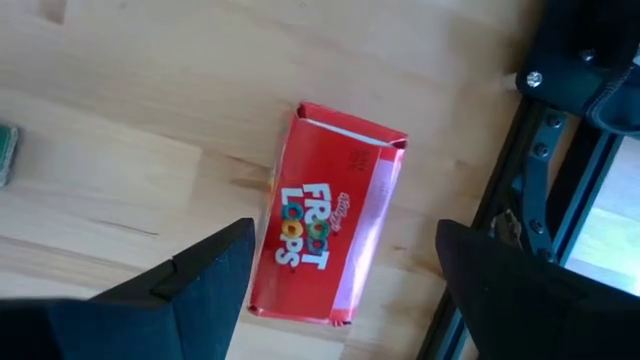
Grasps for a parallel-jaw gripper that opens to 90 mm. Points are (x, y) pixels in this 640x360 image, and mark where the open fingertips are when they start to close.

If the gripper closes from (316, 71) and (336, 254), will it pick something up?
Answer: No

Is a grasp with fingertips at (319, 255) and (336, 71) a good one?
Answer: No

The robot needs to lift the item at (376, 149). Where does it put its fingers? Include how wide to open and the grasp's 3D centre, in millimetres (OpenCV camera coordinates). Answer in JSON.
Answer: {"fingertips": [[228, 183], [396, 221]], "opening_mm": 73, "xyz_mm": [-1, 11, 135]}

